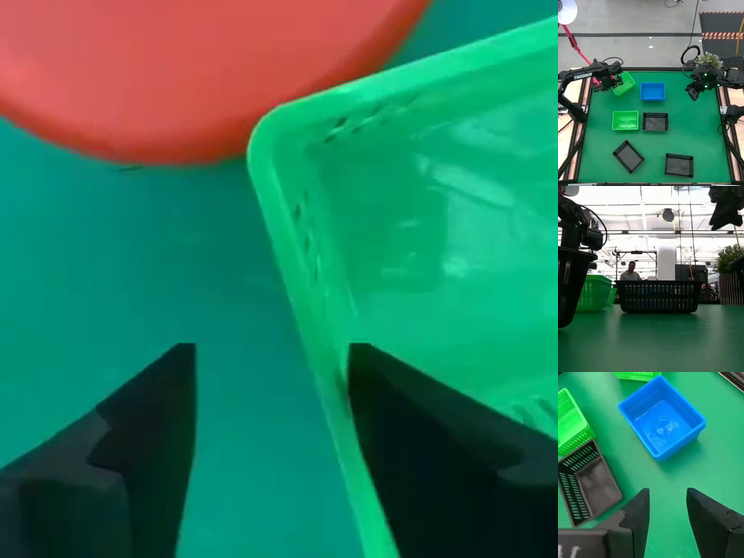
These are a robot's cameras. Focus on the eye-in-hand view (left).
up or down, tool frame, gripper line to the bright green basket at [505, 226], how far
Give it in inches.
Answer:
Offset is 0.8 inches up.
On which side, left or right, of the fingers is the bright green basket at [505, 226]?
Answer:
Right, that's it.
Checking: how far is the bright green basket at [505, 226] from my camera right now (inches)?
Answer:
Its depth is about 5.7 inches.
